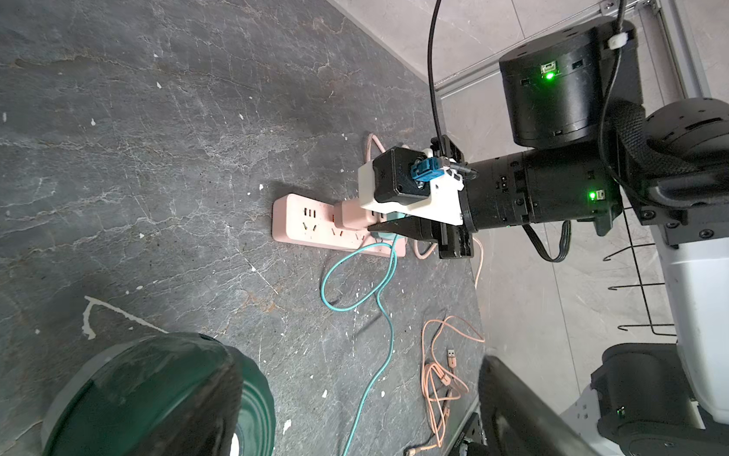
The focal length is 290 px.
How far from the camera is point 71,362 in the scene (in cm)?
17.3

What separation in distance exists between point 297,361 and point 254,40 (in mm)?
329

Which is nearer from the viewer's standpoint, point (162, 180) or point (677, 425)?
point (162, 180)

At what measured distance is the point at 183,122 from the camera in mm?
242

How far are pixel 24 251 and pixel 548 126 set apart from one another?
0.328m

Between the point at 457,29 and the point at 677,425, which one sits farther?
the point at 457,29

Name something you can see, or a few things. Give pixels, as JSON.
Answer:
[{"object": "orange cable", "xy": [439, 377]}]

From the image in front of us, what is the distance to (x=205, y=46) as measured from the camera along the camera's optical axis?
0.267 metres

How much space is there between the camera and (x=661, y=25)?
58.1 cm

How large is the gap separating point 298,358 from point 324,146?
24.1 centimetres

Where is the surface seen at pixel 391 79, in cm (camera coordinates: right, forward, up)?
(5.5, 58.0, 28.4)

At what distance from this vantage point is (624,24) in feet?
0.541

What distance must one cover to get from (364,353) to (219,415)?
1.050ft

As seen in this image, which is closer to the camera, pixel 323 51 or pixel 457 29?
pixel 323 51

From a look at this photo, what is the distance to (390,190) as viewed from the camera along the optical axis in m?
0.193

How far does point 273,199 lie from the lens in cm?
30.5

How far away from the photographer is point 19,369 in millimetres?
157

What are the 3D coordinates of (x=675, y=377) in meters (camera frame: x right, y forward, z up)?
(0.283, 0.277, -0.127)
